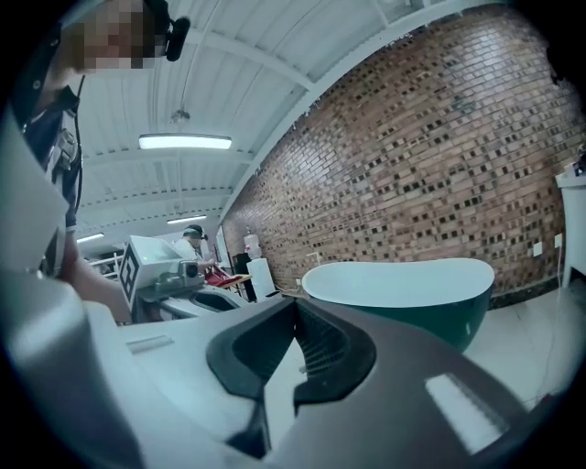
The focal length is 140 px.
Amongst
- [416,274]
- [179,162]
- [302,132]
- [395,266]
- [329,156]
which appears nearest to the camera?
[416,274]

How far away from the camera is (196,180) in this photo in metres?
2.658

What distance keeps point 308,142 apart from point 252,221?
188.5cm

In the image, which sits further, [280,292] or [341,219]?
[280,292]

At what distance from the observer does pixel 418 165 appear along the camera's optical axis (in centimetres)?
76.3

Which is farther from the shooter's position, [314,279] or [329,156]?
[329,156]

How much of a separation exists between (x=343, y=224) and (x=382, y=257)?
0.474m

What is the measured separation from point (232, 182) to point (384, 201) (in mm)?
3448

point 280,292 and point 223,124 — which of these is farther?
point 280,292

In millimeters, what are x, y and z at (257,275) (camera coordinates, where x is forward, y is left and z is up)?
(2263, 658, -777)

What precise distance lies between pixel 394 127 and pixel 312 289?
1.410m

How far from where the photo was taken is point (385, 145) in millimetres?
908

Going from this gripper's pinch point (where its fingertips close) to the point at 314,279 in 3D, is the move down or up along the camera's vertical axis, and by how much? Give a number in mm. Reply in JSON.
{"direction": "down", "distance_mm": 368}

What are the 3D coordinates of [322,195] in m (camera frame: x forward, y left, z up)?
(1.452, -0.285, 0.370)

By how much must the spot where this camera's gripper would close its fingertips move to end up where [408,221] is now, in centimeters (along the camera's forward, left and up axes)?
(78.9, -87.5, 12.0)

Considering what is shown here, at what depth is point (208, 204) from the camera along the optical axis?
3.982 m

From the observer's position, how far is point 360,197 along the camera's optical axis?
3.801 feet

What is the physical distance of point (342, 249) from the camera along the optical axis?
138.1 cm

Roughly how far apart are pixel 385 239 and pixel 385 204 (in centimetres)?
29.2

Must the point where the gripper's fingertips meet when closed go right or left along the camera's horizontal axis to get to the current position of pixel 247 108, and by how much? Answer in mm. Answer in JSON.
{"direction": "left", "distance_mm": 664}

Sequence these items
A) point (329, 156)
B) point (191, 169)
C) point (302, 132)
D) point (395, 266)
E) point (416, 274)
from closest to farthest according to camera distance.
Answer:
point (416, 274), point (395, 266), point (329, 156), point (302, 132), point (191, 169)

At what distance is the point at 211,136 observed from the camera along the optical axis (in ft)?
4.504

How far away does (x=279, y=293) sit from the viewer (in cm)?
226.0

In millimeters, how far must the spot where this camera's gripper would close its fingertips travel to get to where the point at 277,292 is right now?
2424

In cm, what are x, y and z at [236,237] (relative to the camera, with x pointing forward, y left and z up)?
(367.8, 165.7, -21.6)

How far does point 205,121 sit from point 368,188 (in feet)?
7.345

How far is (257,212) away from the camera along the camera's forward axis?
2.543 metres
